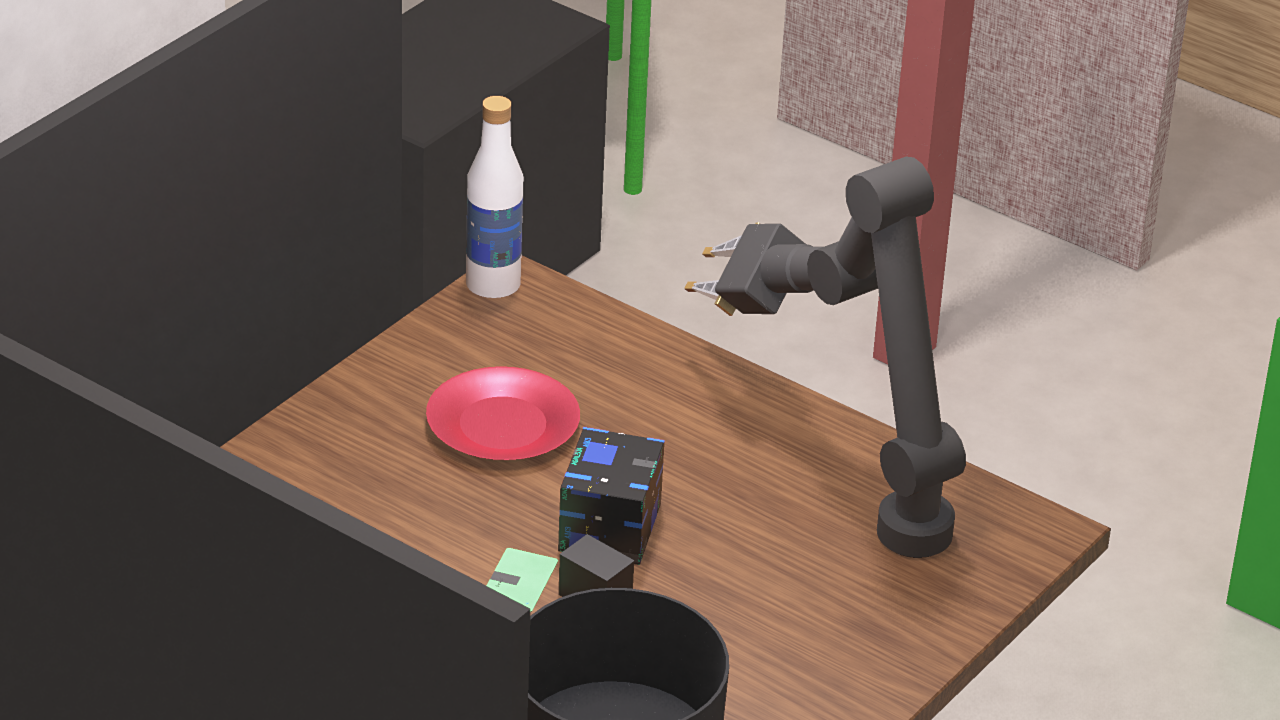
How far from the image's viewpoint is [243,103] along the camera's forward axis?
378.6cm

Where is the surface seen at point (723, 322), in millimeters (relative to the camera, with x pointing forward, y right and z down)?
(5175, 119, -54)

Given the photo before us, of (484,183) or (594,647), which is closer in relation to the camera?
(594,647)

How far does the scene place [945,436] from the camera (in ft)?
11.714

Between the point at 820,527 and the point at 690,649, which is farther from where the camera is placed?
the point at 820,527

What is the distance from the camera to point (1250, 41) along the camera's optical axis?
18.496ft

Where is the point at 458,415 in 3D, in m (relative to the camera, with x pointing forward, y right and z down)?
(3.764, -0.189, 0.058)

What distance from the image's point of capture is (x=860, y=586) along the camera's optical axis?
357.6 cm

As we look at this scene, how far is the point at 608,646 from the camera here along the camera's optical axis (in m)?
3.416

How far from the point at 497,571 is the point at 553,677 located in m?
0.193

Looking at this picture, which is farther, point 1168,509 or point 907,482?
point 1168,509

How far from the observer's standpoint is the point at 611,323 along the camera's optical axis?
3916 mm

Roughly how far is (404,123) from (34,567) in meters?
1.894

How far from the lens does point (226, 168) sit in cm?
380.6

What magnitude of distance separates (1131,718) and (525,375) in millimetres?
1116

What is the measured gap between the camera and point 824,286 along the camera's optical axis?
361.7 centimetres

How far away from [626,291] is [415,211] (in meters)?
0.466
